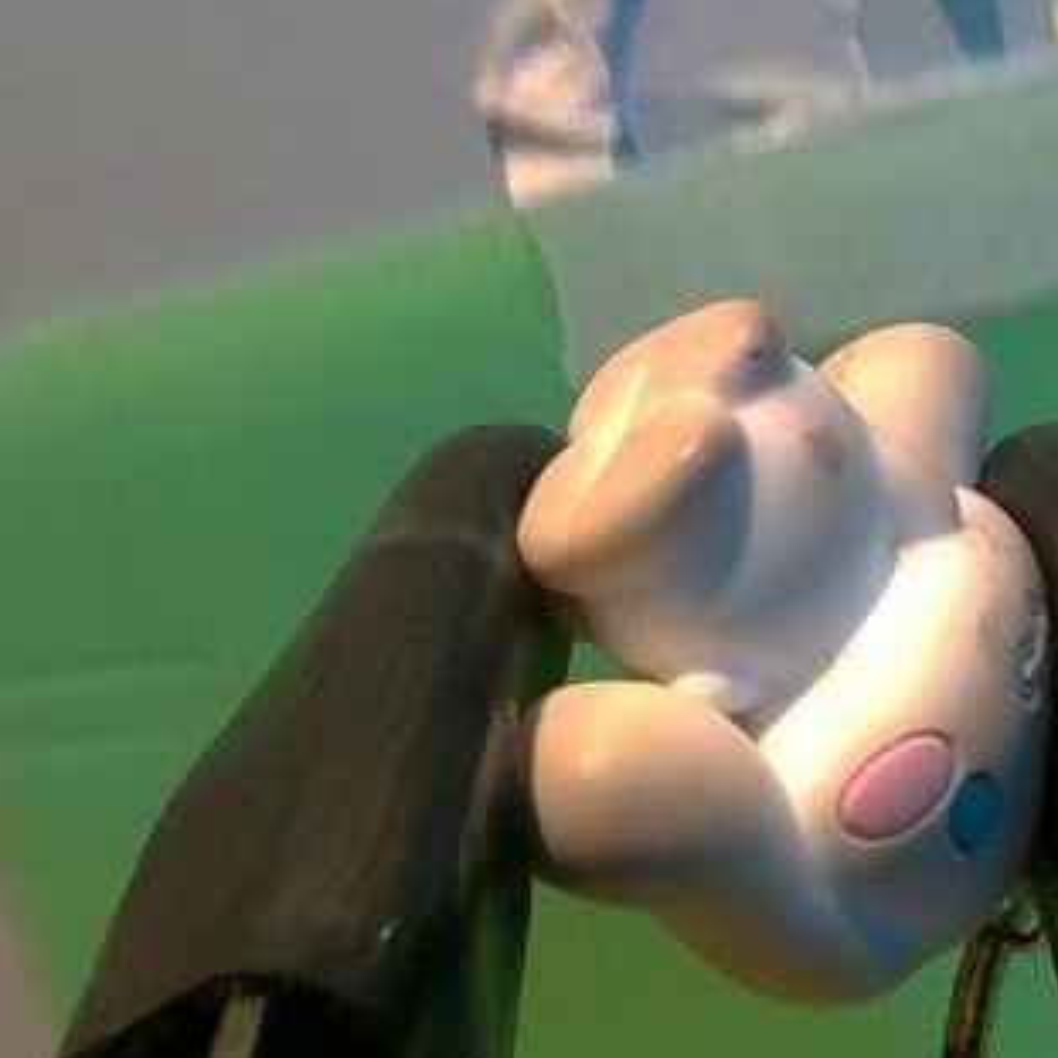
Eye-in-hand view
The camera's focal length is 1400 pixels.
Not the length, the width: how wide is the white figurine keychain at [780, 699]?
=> 0.024 metres
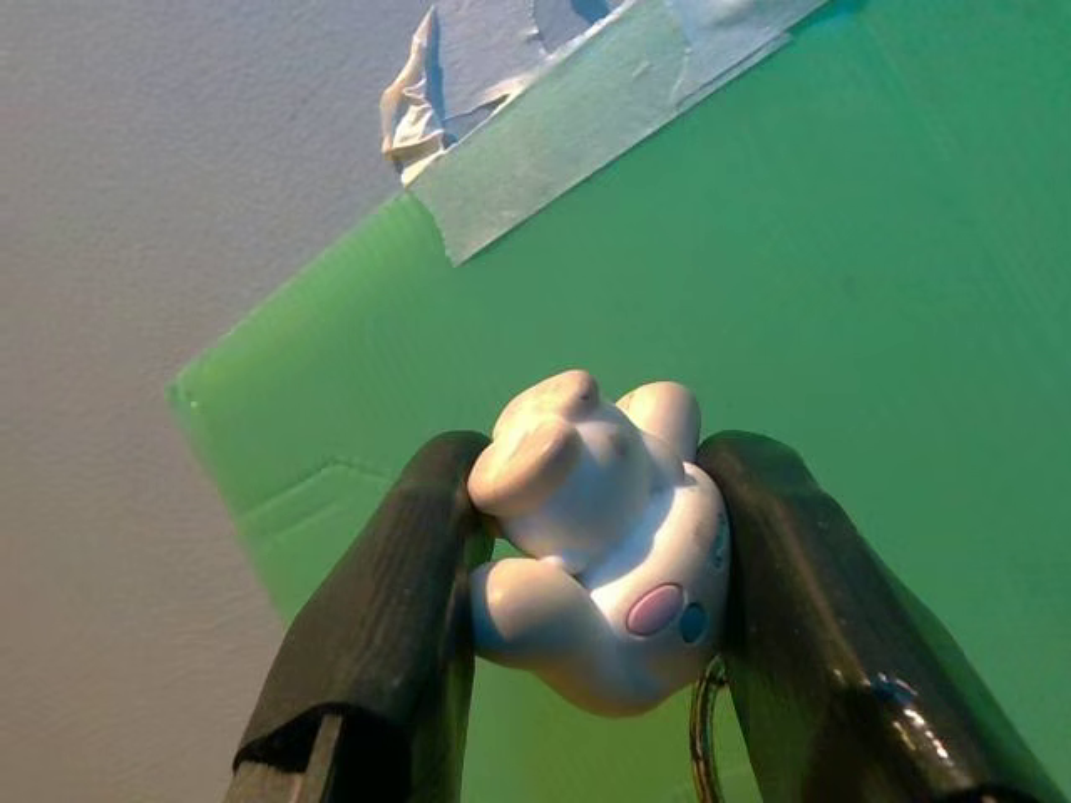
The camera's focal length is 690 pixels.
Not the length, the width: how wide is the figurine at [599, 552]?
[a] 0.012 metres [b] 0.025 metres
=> b
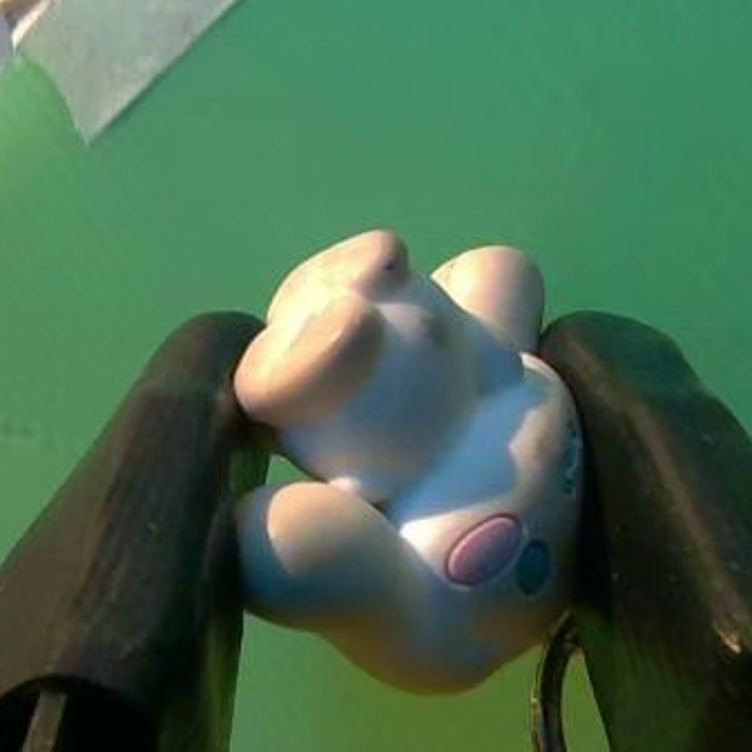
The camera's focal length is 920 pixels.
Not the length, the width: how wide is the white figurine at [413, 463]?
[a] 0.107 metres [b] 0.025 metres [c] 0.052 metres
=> b
